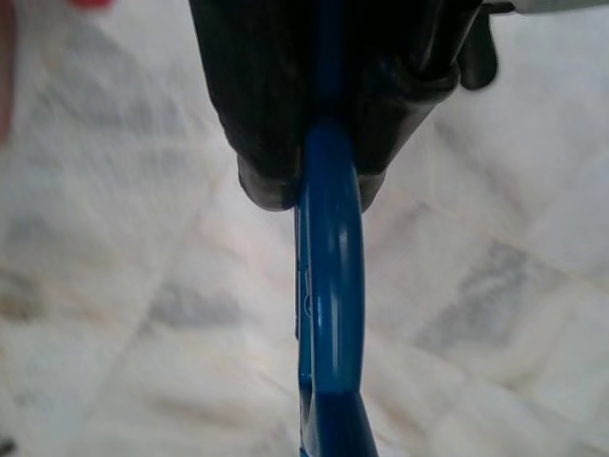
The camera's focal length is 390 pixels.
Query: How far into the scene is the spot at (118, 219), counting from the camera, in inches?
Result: around 26.1 in
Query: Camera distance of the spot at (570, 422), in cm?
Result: around 85.8 cm
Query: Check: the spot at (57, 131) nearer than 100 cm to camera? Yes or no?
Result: yes
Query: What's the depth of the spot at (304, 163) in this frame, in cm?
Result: around 6.8 cm
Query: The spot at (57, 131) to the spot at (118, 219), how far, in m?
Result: around 0.168 m
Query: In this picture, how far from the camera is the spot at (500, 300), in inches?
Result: around 29.6 in
